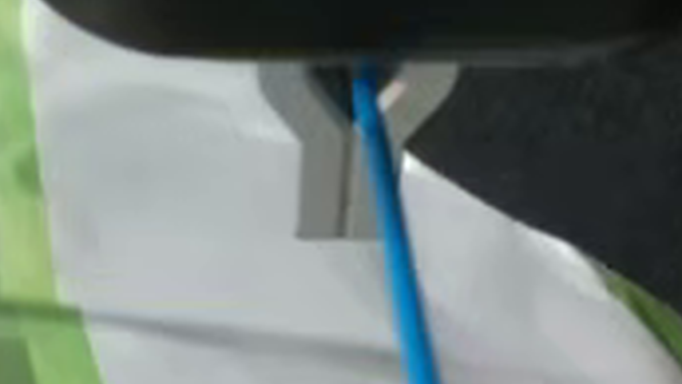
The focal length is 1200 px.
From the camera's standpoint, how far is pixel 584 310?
753 mm

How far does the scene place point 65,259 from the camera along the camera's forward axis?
568mm

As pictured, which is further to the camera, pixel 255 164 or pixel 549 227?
pixel 549 227

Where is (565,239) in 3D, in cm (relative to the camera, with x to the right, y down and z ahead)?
(14.9, 3.1, 82.0)

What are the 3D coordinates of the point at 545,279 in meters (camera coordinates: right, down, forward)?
(0.127, 0.054, 0.768)

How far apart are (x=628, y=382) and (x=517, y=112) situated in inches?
8.11

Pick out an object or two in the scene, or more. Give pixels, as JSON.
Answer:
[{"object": "blue cable", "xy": [406, 330]}]

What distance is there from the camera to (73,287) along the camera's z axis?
55.3cm

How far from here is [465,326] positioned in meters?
0.687

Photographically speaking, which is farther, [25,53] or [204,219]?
[25,53]

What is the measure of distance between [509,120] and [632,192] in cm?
9.5

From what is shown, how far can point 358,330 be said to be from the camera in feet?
2.062

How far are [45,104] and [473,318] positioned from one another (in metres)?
0.273

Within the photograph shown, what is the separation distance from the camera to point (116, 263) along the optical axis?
0.585m

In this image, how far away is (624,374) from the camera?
70.7 centimetres

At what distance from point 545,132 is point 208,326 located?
33.0cm

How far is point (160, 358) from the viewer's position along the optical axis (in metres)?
0.536

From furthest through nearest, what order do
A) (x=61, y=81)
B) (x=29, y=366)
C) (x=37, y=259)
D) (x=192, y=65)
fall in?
(x=192, y=65) → (x=61, y=81) → (x=37, y=259) → (x=29, y=366)
